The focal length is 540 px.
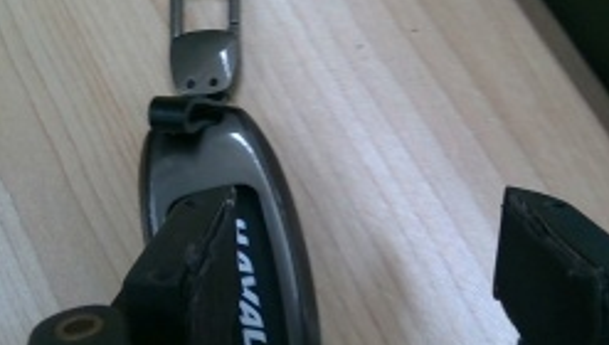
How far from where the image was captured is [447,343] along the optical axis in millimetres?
150

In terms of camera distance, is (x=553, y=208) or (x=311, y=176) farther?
(x=311, y=176)

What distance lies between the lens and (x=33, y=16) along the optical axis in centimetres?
17.4

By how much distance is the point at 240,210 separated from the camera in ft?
0.464

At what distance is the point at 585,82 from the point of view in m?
0.167

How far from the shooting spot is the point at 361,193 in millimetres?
160

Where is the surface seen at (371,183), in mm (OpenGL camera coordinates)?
(20, -3, -161)

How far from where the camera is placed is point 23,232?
0.159m

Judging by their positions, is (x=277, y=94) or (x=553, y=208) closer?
(x=553, y=208)

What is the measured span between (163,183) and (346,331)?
0.066 meters

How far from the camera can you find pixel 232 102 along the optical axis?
0.167 meters

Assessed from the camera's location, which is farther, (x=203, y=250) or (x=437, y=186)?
(x=437, y=186)

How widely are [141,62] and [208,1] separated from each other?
29 millimetres

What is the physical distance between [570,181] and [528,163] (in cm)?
1.4

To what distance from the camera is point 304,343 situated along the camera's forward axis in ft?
0.448

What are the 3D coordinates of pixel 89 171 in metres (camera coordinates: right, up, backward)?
(-0.064, 0.000, -0.163)

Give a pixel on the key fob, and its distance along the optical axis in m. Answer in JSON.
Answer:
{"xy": [272, 267], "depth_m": 0.140}
